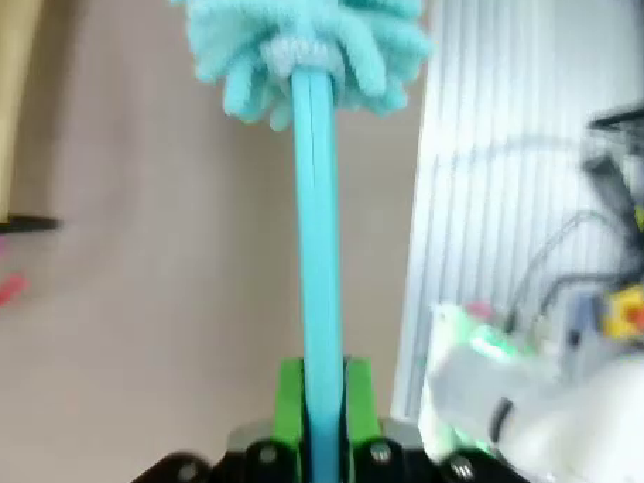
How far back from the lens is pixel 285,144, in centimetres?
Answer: 55.1
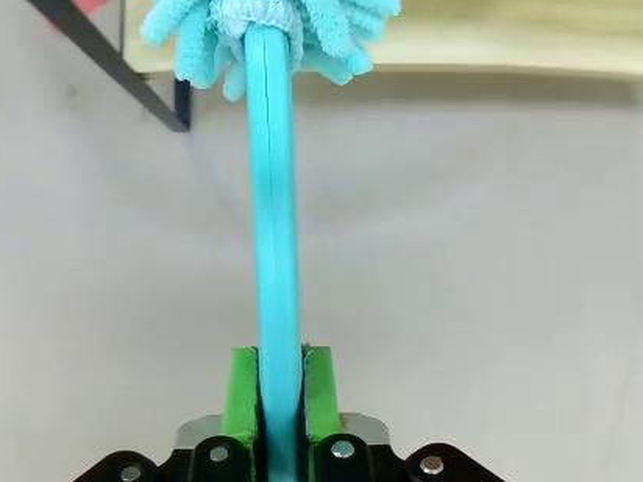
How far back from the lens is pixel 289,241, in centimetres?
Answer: 12.0
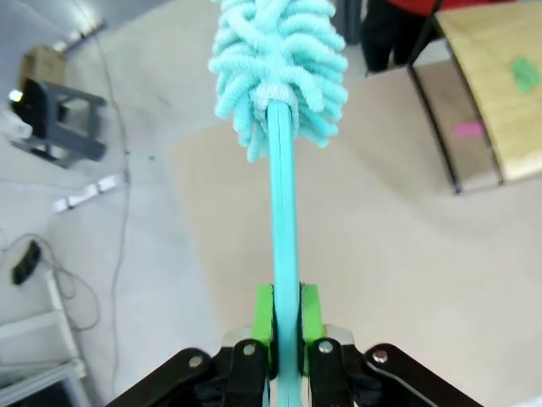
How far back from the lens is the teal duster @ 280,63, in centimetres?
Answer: 13.4
